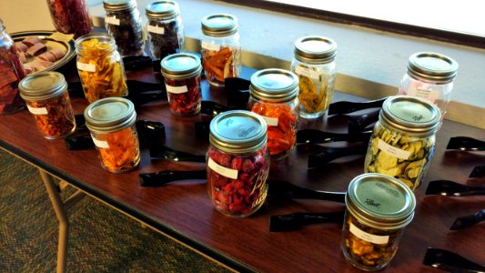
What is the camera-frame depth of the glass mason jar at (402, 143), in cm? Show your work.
Opposite edges: (419, 97), (391, 176)
True size parallel to the image plane ≈ 15.5 cm
Size in the image = √((419 − 391)² + (176 − 97)²) = 84 px
Focal length ≈ 390 px
Depth = focal length × true size / size in the image = 390 × 15.5 / 84 = 72.0 cm
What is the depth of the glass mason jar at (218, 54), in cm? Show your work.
Opposite edges: (219, 14), (222, 86)
True size parallel to the image plane ≈ 19.7 cm
Size in the image = √((222 − 219)² + (86 − 14)²) = 72 px
Depth = focal length × true size / size in the image = 390 × 19.7 / 72 = 106.7 cm
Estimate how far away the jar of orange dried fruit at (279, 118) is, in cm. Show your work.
Opposite edges: (275, 68), (274, 159)
True size parallel to the image plane ≈ 19.5 cm
Size in the image = √((275 − 274)² + (159 − 68)²) = 91 px
Depth = focal length × true size / size in the image = 390 × 19.5 / 91 = 83.6 cm
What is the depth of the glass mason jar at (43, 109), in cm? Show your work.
Opposite edges: (39, 71), (56, 139)
True size parallel to the image plane ≈ 16.6 cm
Size in the image = √((56 − 39)² + (139 − 71)²) = 70 px
Depth = focal length × true size / size in the image = 390 × 16.6 / 70 = 92.5 cm
